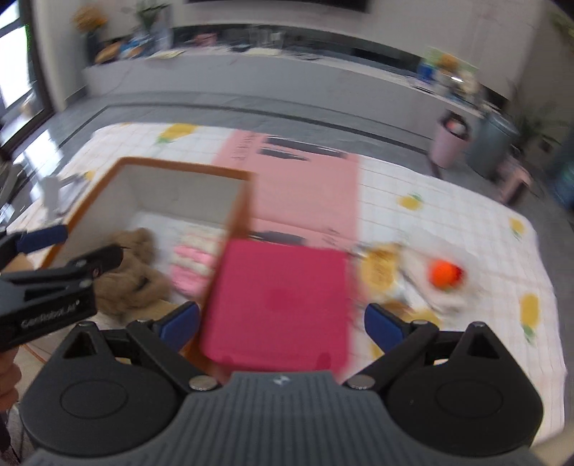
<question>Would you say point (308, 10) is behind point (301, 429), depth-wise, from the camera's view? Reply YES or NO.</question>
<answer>YES</answer>
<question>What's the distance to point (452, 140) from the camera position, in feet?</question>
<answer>3.7 ft</answer>
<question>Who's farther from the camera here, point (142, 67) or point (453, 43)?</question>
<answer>point (142, 67)</answer>
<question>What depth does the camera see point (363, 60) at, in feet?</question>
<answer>4.7 ft</answer>
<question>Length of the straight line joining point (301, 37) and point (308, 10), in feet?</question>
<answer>0.7 ft</answer>
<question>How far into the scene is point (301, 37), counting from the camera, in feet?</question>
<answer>4.6 ft</answer>
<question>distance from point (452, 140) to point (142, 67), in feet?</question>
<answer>6.8 ft</answer>
